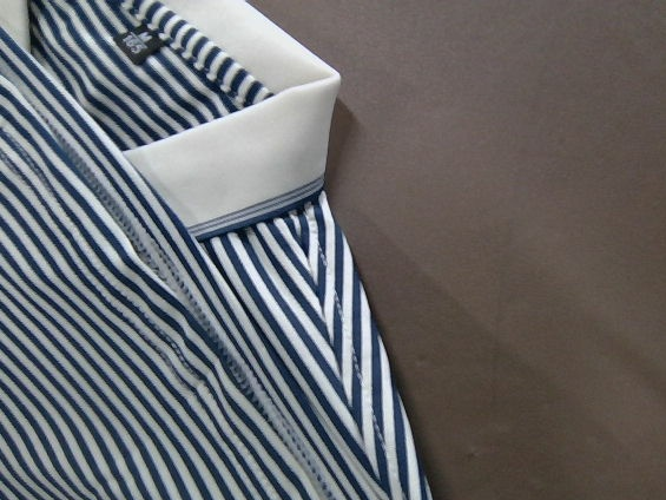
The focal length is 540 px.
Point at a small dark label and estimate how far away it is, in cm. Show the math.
Location: (139, 41)
Edges: (125, 53), (151, 31)
Size in the image = sqrt((151 - 125)^2 + (53 - 31)^2) = 34 px
Physical size ≈ 1.3 cm
Distance from the camera = focal length * physical size / size in the image = 540 * 1.3 / 34 = 20.6 cm
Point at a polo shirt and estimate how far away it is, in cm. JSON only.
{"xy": [203, 412], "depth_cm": 18.9}
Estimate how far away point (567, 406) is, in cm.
18.4
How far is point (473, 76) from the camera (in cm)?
19.3
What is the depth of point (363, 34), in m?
0.199
